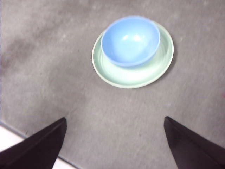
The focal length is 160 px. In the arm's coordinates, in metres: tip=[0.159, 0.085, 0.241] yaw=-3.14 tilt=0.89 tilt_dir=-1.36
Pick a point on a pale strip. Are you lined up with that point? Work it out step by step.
Pale strip: pixel (10, 135)
Spot straight below the gripper: (142, 151)
Offset right in the image ≈ -0.314 m
Offset up in the image ≈ 0.039 m
Image right, in the arm's axes = (cos(yaw), sin(yaw)) = (cos(-3.14), sin(-3.14)) = (-1.000, -0.002)
Image up, in the arm's axes = (-sin(yaw), cos(yaw)) = (0.002, -1.000)
Move = offset right × image right + offset up × image up = -0.314 × (-1.000, -0.002) + 0.039 × (0.002, -1.000) = (0.314, -0.038) m
New position = tip + move = (0.159, 0.085) + (0.314, -0.038) = (0.473, 0.047) m
Distance to move = √(0.314² + (-0.038)²) = 0.316 m
Lined up (within 0.02 m)? 0.316 ≥ 0.02, so no
